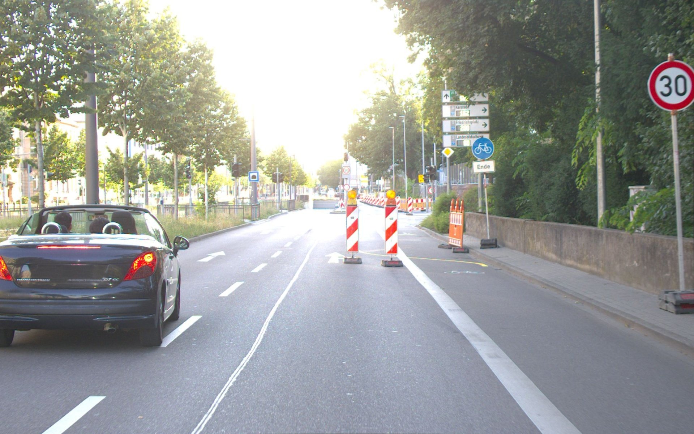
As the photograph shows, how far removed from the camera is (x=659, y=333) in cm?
1318

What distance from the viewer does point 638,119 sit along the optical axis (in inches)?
765

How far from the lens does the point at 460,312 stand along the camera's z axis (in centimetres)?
1578

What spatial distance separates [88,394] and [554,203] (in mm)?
27057

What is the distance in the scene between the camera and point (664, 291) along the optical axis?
55.5 feet

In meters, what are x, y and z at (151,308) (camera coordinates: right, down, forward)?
(-1.72, 0.85, 11.08)

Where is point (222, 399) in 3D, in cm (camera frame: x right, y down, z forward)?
(-91, 138, 918)

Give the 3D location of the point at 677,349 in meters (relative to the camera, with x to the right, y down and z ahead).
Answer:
(3.27, 1.34, 12.19)

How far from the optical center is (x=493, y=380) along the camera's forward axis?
10117 mm

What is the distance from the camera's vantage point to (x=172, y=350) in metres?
11.8

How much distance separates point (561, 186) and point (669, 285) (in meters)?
15.5

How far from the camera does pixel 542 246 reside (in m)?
28.1

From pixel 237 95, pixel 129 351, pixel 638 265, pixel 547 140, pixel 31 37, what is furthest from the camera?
pixel 237 95

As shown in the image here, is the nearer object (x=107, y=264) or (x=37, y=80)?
(x=107, y=264)

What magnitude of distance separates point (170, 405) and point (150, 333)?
2.35 metres

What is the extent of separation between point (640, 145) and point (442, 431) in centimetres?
1388

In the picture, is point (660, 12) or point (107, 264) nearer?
point (107, 264)

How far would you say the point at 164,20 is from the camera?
1419 inches

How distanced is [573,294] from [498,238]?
18.3m

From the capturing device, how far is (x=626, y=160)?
25.5 m

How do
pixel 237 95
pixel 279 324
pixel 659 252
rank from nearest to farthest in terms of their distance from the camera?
1. pixel 279 324
2. pixel 659 252
3. pixel 237 95

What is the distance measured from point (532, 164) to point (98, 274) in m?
31.1

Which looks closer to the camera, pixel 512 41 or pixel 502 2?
pixel 502 2
